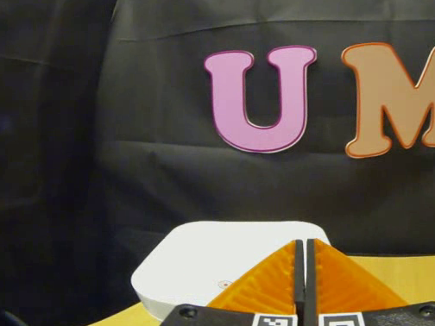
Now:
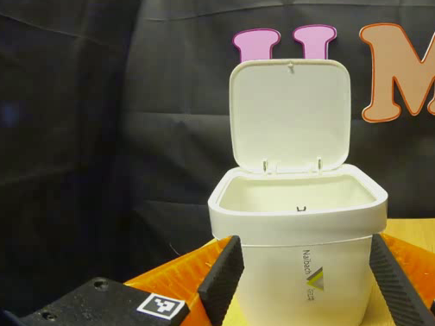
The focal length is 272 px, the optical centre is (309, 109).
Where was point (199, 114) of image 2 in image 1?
[171, 144]
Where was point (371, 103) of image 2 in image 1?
[356, 136]
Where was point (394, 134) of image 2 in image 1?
[383, 169]
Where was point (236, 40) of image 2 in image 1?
[208, 63]
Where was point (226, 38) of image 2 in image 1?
[198, 61]
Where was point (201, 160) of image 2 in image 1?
[174, 191]
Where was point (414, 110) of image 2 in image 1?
[407, 143]
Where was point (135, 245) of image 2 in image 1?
[116, 271]
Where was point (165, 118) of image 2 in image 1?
[137, 147]
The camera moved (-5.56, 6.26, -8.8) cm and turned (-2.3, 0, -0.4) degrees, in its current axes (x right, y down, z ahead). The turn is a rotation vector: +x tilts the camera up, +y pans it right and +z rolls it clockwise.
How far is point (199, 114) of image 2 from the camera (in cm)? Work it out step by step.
In image 1: (171, 144)
Lens distortion: too large to triangulate
Depth by eye ≈ 79.0 cm
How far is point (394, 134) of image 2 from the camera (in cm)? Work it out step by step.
In image 1: (383, 169)
Lens distortion: too large to triangulate
Depth by eye ≈ 72.8 cm
